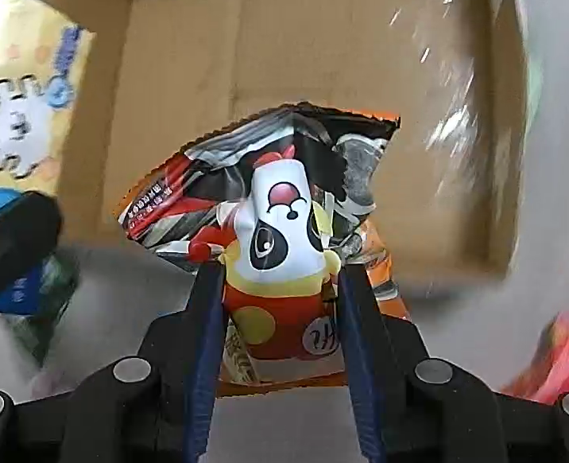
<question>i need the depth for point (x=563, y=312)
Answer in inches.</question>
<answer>10.5 inches.</answer>
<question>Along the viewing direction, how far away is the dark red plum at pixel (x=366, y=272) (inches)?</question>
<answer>I'd need a view that shows the dark red plum, and this one doesn't.</answer>
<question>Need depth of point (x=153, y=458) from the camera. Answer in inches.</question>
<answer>2.7 inches.</answer>
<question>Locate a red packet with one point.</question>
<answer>(x=562, y=367)</answer>
